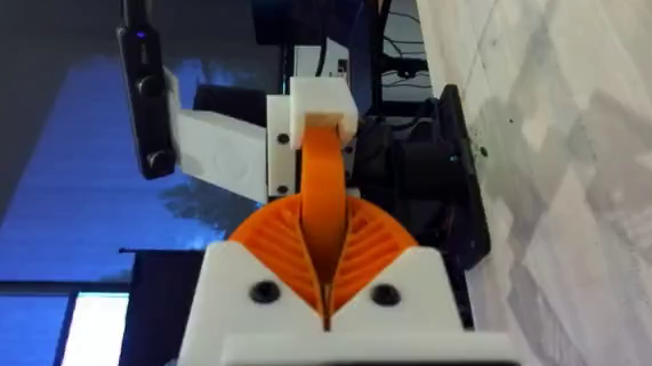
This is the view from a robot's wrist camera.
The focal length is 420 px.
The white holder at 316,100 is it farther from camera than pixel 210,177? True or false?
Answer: false
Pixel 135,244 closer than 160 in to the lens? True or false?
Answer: true
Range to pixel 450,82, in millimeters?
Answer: Roughly 498 mm from the viewpoint.
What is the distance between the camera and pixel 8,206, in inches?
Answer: I'd say 92 in.
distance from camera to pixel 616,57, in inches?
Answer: It's about 9 in away.
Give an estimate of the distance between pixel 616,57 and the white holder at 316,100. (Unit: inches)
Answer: It's about 7 in.
